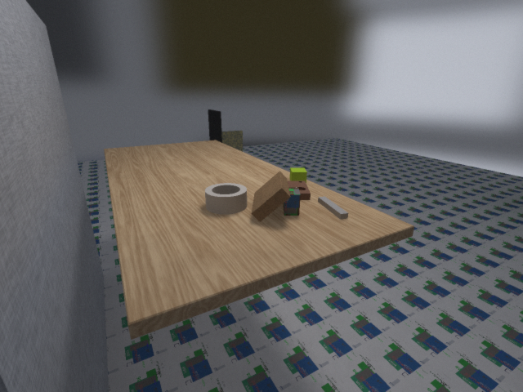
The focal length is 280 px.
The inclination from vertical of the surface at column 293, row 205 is 0 degrees.
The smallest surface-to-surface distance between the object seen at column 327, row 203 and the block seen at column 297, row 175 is 6.7 in.
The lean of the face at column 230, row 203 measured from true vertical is 0 degrees.
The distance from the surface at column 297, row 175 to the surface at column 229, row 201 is 13.1 in.
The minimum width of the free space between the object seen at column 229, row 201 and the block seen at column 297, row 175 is 9.1 in.
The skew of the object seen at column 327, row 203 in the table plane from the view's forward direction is 17 degrees.
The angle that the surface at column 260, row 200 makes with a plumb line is 47 degrees.
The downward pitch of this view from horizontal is 21 degrees.
